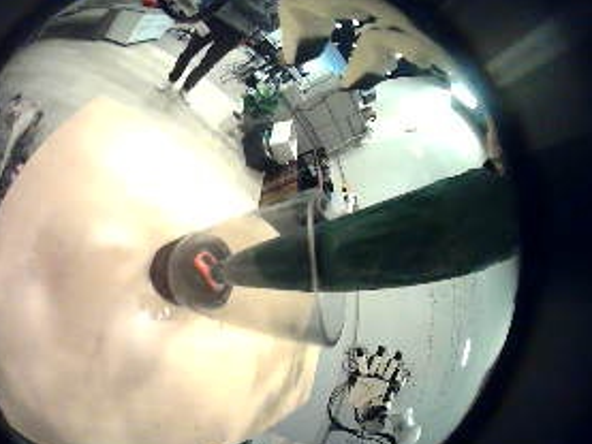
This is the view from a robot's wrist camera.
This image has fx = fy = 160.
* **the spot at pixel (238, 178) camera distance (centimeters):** 143.5
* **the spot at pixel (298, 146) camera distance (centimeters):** 212.1
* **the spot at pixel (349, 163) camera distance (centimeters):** 204.6
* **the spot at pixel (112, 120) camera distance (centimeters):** 13.3
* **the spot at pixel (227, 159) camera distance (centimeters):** 131.2
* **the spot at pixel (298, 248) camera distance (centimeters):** 7.5
